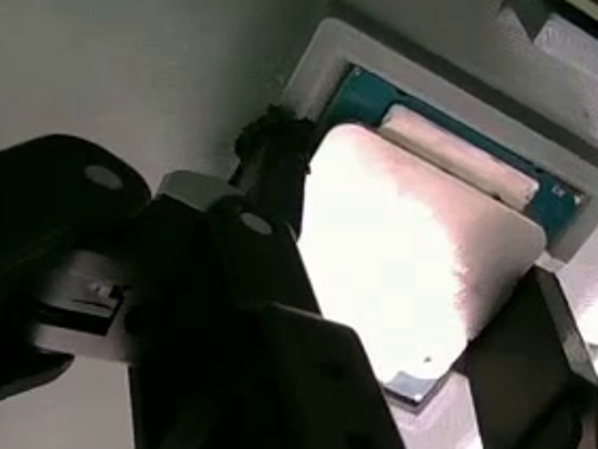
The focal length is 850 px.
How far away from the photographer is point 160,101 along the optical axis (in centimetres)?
15.2

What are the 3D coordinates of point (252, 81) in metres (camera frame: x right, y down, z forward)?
(-0.008, -0.024, 0.149)

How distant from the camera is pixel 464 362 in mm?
159

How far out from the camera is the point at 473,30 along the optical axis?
0.14 m

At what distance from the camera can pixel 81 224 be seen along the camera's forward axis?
10.2 cm

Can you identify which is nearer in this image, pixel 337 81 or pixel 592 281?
pixel 337 81

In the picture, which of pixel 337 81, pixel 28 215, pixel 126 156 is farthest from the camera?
pixel 126 156

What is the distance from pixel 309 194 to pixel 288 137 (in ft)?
0.03

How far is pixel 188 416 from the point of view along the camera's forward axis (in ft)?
0.32

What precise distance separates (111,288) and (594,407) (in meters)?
0.07

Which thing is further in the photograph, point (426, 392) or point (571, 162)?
point (426, 392)

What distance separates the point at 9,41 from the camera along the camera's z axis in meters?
0.15

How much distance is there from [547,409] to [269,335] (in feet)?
0.20

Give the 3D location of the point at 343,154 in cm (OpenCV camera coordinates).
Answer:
(0.7, -1.1, 13.7)

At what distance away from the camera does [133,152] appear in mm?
157

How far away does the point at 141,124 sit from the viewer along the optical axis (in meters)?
0.15

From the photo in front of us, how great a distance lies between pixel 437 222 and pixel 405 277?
1.2cm
